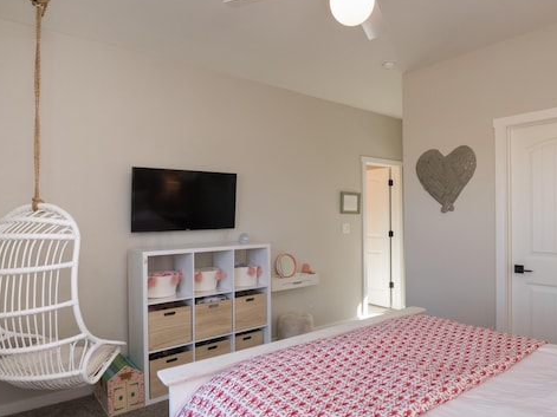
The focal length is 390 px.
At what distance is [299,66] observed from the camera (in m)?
3.43

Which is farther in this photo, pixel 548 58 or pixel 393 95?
pixel 393 95

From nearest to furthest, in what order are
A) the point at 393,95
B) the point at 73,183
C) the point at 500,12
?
the point at 500,12 < the point at 73,183 < the point at 393,95

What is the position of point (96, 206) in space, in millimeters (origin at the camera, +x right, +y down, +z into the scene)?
(-1319, -15, 2985)

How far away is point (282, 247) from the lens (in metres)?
3.98

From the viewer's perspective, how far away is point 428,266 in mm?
3309

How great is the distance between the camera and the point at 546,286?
2.67 meters

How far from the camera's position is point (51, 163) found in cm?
284

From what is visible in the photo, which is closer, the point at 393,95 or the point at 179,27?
the point at 179,27

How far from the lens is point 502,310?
2831 millimetres

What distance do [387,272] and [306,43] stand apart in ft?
11.0

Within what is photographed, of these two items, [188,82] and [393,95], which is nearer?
[188,82]

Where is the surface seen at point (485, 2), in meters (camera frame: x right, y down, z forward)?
(1.26, -1.25, 2.34)

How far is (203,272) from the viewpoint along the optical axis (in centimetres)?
315

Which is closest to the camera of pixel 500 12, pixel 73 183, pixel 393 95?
pixel 500 12

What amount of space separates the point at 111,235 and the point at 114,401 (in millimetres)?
1140

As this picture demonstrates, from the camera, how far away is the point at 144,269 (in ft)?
9.12

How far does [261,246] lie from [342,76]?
1717 mm

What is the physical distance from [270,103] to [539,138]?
7.74ft

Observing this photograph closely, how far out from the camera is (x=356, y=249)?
15.2 ft

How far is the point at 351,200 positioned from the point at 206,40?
2.41 metres

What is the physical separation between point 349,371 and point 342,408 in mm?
288

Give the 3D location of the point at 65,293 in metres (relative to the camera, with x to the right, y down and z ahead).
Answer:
(-1.48, 0.60, 2.86)
